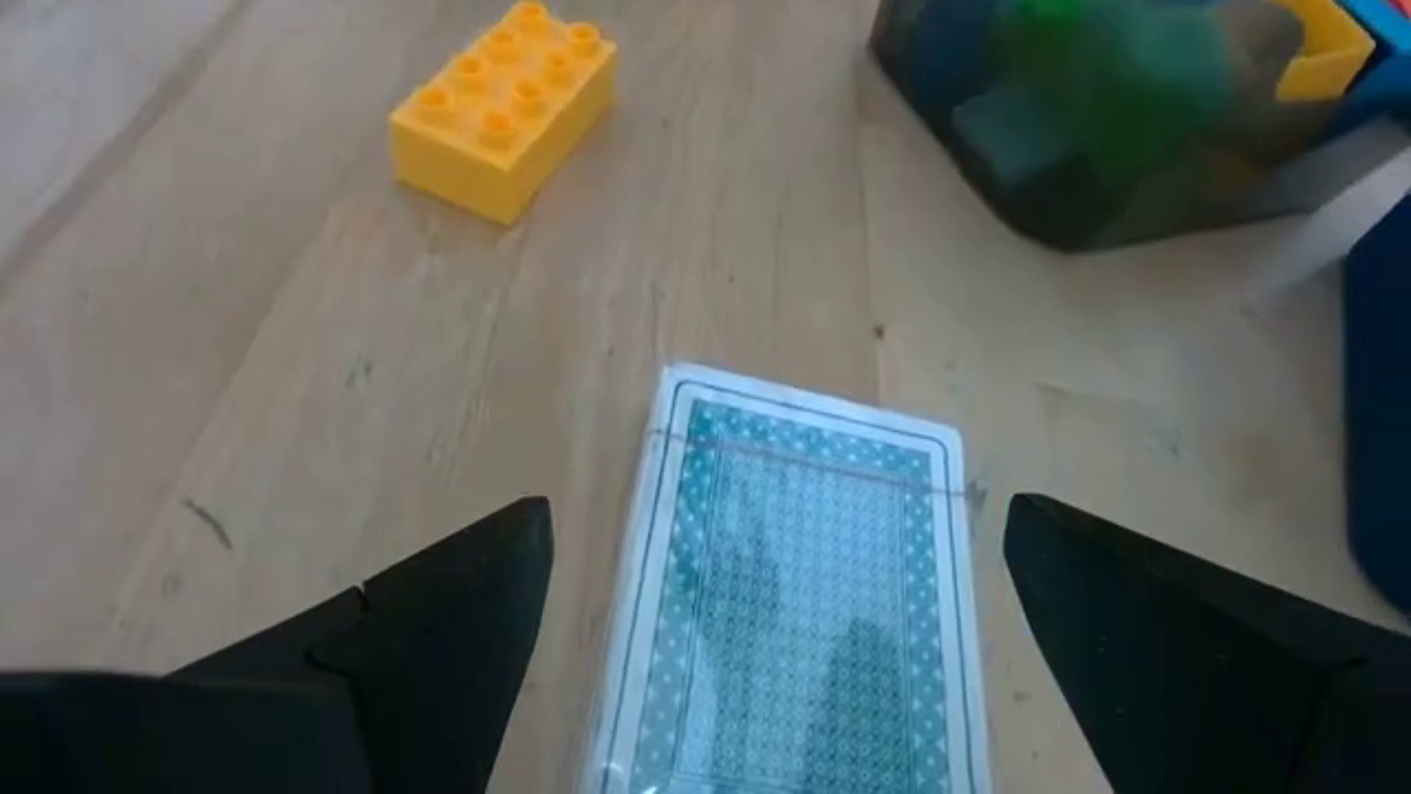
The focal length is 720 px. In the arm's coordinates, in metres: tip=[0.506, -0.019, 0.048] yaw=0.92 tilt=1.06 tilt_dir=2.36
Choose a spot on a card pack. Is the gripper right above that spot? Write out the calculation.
Card pack: pixel (805, 585)
Going straight down, the gripper lands at: (723, 615)
Offset right in the picture ≈ 0.017 m
Offset up in the picture ≈ 0.007 m
Picture right, in the arm's axes = (cos(yaw), sin(yaw)) = (cos(0.92), sin(0.92)) = (0.606, 0.796)
Picture up, in the arm's axes = (-sin(yaw), cos(yaw)) = (-0.796, 0.606)
Move = offset right × picture right + offset up × picture up = 0.017 × (0.606, 0.796) + 0.007 × (-0.796, 0.606) = (0.005, 0.018) m
Goal = tip + move = (0.506, -0.019) + (0.005, 0.018) = (0.511, -0.001) m
Length of the move = √(0.005² + 0.018²) = 0.019 m
Lined up (within 0.02 m)? 0.019 < 0.02, so yes
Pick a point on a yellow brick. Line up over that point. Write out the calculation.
Yellow brick: pixel (505, 109)
Going straight down, the gripper lands at: (723, 615)
Offset right in the picture ≈ -0.061 m
Offset up in the picture ≈ 0.113 m
Picture right, in the arm's axes = (cos(yaw), sin(yaw)) = (cos(0.92), sin(0.92)) = (0.606, 0.796)
Picture up, in the arm's axes = (-sin(yaw), cos(yaw)) = (-0.796, 0.606)
Move = offset right × picture right + offset up × picture up = -0.061 × (0.606, 0.796) + 0.113 × (-0.796, 0.606) = (-0.127, 0.020) m
Goal = tip + move = (0.506, -0.019) + (-0.127, 0.020) = (0.379, 0.001) m
Length of the move = √((-0.127)² + 0.020²) = 0.129 m
Lined up to begin with (within 0.02 m)? 0.129 ≥ 0.02, so no
